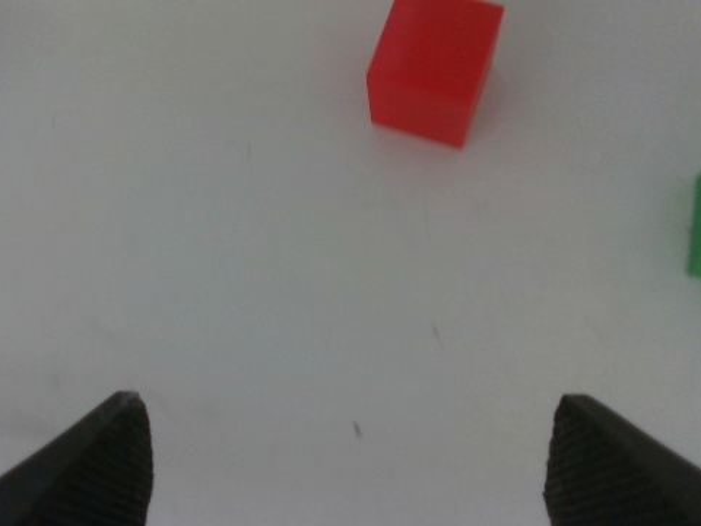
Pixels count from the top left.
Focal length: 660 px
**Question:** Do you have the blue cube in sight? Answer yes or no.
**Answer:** no

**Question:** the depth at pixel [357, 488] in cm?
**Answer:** about 32.5 centimetres

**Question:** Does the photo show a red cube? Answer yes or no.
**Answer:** yes

